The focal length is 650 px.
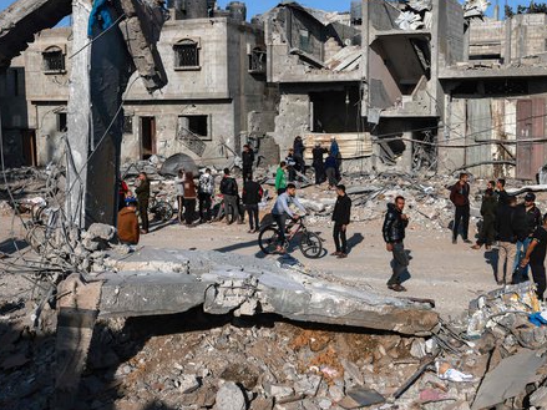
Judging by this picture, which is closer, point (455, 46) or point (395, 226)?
point (395, 226)

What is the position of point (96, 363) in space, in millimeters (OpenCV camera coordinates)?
(-1871, 1678, 7077)

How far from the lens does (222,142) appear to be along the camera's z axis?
27444 mm

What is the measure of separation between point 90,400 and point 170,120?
22.2 metres

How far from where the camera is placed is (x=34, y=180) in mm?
15151

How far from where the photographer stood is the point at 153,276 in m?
7.42

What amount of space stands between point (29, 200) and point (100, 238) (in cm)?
1194

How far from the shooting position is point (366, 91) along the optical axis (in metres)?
23.2

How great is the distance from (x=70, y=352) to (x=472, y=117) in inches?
738

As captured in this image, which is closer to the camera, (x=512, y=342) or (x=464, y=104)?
(x=512, y=342)

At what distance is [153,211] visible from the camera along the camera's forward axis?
17.5 meters

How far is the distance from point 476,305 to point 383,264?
13.2 ft

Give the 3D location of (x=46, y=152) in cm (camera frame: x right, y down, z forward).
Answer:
(-1068, -249, 3140)

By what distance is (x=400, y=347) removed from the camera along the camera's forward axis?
25.1 feet

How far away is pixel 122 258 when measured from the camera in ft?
25.7

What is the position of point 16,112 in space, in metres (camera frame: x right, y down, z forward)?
(-12.12, -4.38, 31.53)

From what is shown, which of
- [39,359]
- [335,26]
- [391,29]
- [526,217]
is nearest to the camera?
[39,359]

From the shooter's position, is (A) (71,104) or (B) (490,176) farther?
(B) (490,176)

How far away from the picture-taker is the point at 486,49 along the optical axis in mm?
30814

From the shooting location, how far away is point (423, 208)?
1708 cm

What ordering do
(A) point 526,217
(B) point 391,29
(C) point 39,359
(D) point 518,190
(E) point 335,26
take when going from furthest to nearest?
1. (E) point 335,26
2. (B) point 391,29
3. (D) point 518,190
4. (A) point 526,217
5. (C) point 39,359

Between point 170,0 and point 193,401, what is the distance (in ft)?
89.5

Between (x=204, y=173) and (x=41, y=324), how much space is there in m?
10.4
